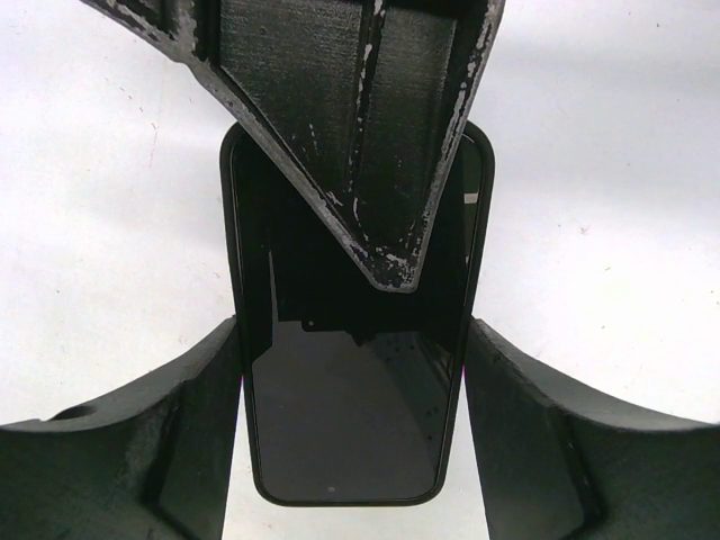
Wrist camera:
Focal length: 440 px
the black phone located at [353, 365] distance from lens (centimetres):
15
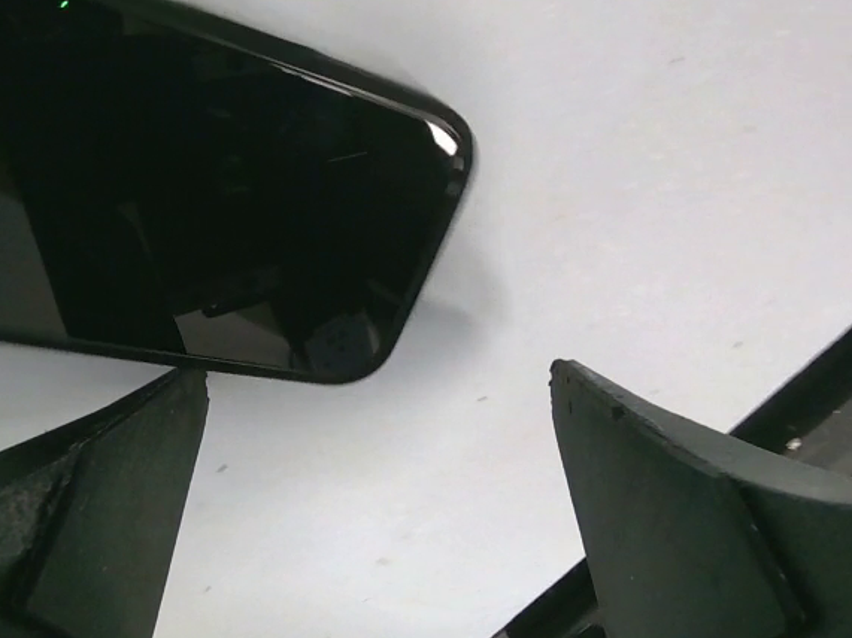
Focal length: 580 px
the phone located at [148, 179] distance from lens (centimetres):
12
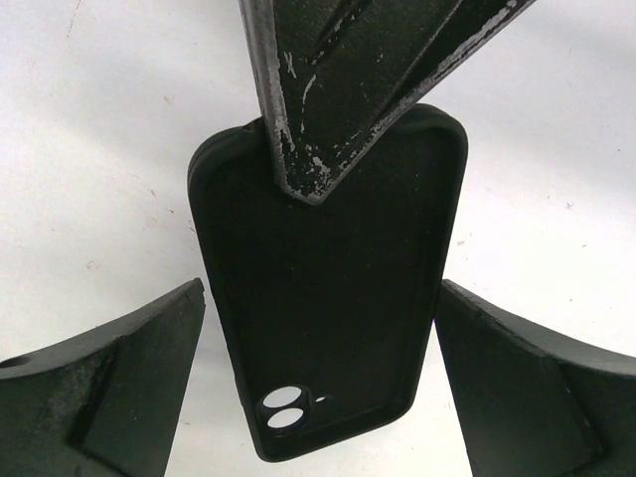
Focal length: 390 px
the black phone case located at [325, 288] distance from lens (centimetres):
13
